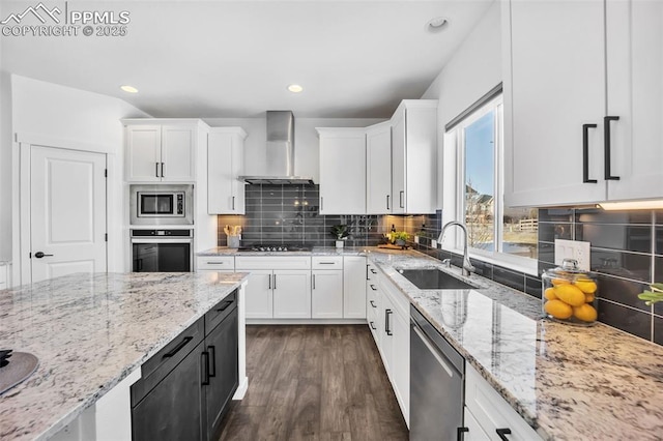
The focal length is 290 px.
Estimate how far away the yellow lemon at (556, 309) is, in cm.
109.7
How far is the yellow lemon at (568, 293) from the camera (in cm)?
107.4
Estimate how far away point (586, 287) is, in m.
1.071
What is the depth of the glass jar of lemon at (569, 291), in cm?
108.9
